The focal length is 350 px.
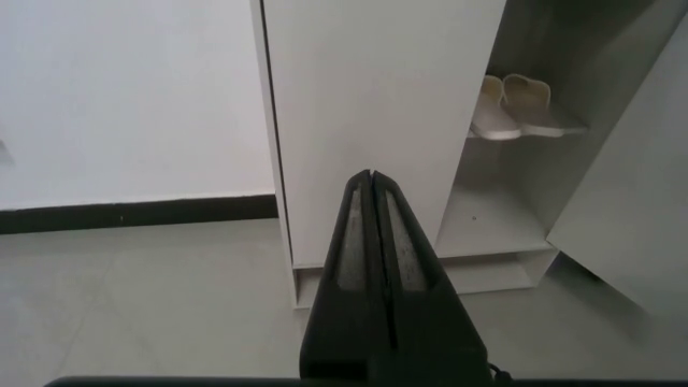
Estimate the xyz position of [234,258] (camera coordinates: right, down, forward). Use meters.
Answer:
(-0.236, 0.133, 0.772)

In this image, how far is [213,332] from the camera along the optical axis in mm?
656

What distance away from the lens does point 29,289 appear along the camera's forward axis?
0.711 meters

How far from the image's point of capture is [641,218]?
0.501m

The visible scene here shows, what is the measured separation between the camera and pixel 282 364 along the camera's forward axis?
2.023 ft

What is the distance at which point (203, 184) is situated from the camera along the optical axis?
2.565ft

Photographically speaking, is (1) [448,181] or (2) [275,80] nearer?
(2) [275,80]

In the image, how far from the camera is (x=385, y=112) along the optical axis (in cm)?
40.8

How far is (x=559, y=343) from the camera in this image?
662mm

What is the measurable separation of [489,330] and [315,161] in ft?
1.630

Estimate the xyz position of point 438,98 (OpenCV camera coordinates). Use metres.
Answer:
(0.111, -0.116, 0.407)

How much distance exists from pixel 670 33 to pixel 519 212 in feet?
1.193

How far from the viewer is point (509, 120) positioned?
0.530 metres

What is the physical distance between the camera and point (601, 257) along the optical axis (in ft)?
1.869

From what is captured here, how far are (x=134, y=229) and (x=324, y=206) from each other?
0.569 metres

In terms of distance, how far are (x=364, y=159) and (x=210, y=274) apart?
0.476 metres

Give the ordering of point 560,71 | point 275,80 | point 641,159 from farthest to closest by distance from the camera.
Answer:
point 560,71 > point 641,159 > point 275,80

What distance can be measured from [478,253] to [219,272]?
1.715ft

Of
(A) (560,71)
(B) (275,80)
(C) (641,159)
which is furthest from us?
(A) (560,71)

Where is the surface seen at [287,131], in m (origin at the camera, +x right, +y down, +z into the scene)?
(-0.063, -0.076, 0.402)

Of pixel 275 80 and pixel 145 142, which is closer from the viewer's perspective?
pixel 275 80

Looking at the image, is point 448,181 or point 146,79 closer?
point 448,181

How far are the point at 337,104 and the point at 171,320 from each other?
546mm
